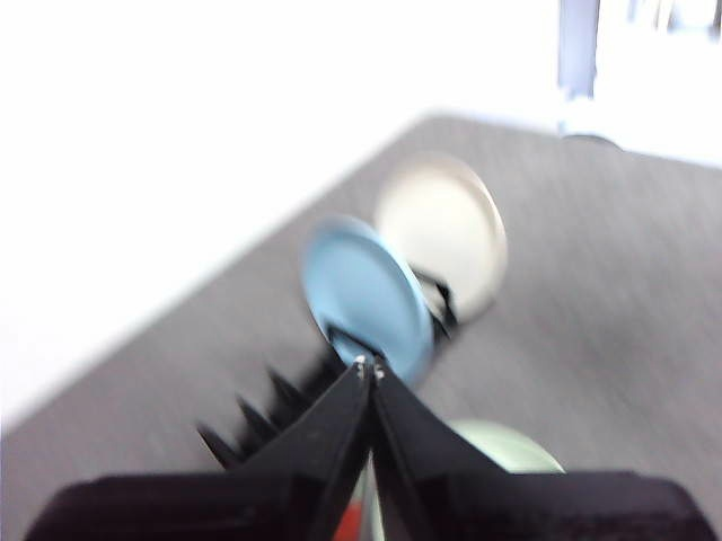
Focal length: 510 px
Prompt: Okay, the spot at pixel (184, 373) versus the green plate seen at (512, 445): which one's closer to the camera?
(a) the spot at pixel (184, 373) (b) the green plate seen at (512, 445)
Response: b

Prompt: Let me check the distance from the spot at pixel (175, 316) to the rack seen at (272, 406).
(a) 28.7 centimetres (b) 5.1 centimetres (c) 9.1 centimetres (d) 16.1 centimetres
Response: a

Prompt: how much further is the spot at pixel (644, 170) than the spot at pixel (540, 326) from the cam
(a) 5.6 centimetres (b) 19.7 centimetres (c) 13.0 centimetres (d) 8.5 centimetres
Response: b

Prompt: Distance of the rack seen at (272, 406) from the lens?
(a) 62.5 centimetres (b) 120.7 centimetres
Response: a

Prompt: What is the distance between the green plate seen at (512, 445) and the spot at pixel (389, 123), measured point to point?
(a) 155.1 centimetres (b) 78.3 centimetres (c) 608.1 centimetres (d) 307.1 centimetres
Response: b

